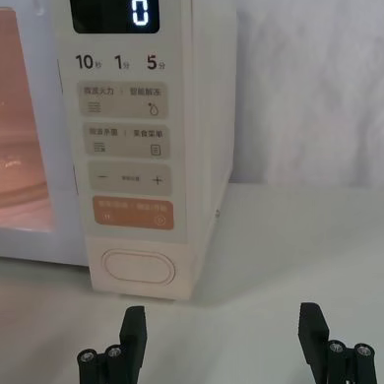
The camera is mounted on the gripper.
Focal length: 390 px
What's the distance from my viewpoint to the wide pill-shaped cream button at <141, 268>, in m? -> 0.294 metres
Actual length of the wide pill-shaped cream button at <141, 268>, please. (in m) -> 0.058 metres
